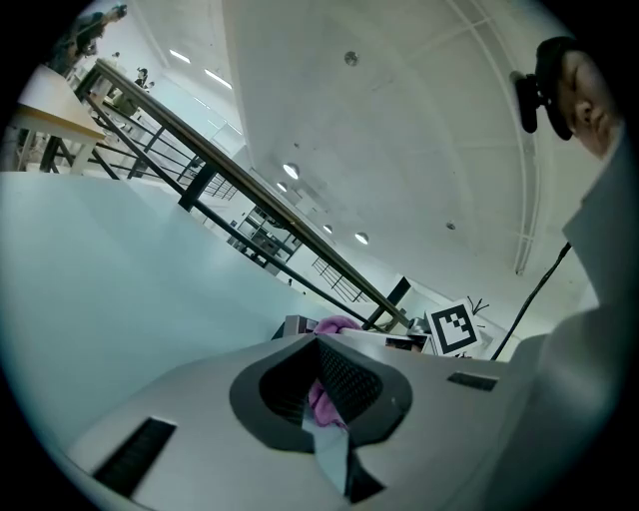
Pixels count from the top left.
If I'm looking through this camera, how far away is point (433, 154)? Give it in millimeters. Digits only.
1971

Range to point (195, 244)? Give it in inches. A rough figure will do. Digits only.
14

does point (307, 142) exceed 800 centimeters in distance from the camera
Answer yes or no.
no

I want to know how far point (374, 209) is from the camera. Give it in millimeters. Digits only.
4196

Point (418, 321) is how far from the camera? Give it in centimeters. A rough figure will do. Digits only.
19

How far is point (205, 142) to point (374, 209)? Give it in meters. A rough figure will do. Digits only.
4.39

